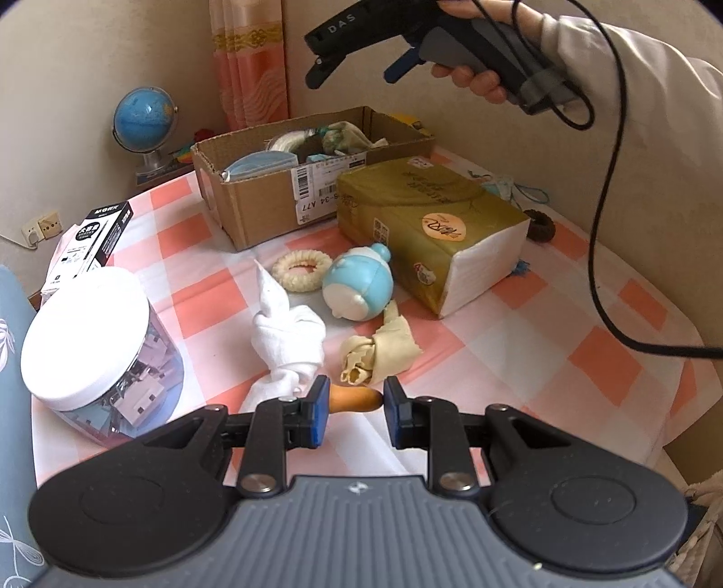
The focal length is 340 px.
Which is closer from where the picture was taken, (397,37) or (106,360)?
(106,360)

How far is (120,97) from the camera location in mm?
758

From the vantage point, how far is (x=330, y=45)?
19.2 cm

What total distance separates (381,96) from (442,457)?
613mm

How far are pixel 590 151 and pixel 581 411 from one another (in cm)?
29.1

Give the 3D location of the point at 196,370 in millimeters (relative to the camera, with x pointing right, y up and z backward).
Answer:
(-109, -45, -207)

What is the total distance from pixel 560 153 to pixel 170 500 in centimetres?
44.5

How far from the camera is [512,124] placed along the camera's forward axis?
356 millimetres

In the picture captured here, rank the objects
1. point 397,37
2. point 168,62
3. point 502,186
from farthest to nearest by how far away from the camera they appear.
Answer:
point 168,62 > point 397,37 > point 502,186

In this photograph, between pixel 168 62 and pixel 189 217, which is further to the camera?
pixel 168 62

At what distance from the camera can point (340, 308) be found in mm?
218

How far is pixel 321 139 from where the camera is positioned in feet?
1.201

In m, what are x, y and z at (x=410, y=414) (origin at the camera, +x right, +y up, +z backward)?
(0.017, -0.036, -0.104)

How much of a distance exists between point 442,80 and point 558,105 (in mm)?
311

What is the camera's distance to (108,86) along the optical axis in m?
0.701

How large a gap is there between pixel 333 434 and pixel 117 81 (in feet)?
4.087

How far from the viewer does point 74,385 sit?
11.9 cm

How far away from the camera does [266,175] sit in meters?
0.248

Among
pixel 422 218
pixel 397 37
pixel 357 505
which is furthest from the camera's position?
pixel 397 37

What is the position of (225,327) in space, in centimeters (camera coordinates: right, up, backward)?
(-9.6, -1.7, -23.2)

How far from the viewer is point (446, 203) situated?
230 mm

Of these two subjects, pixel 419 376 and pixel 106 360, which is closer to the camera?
pixel 106 360

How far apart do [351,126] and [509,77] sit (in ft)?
0.667
